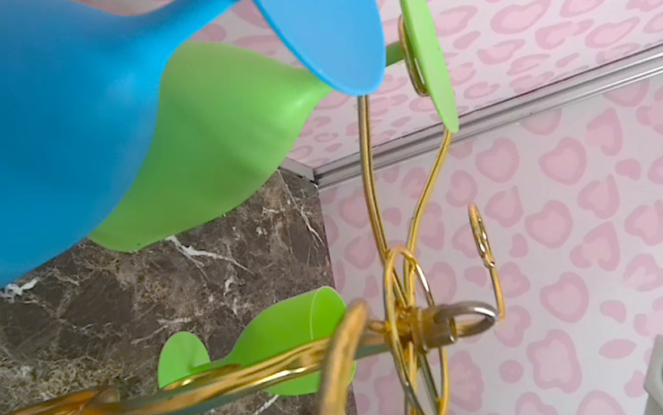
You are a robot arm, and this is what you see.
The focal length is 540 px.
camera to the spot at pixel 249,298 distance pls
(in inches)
approx. 26.8 in

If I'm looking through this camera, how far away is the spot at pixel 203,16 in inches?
approx. 5.6 in

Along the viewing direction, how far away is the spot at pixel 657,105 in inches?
approx. 31.0 in

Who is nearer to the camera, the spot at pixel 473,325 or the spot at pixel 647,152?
the spot at pixel 473,325

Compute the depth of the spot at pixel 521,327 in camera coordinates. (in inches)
approx. 33.3 in

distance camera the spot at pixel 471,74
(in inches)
approx. 29.6 in

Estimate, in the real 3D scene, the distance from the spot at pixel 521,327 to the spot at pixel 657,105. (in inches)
approx. 15.2 in

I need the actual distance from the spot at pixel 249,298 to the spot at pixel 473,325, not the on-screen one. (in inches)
approx. 20.8 in

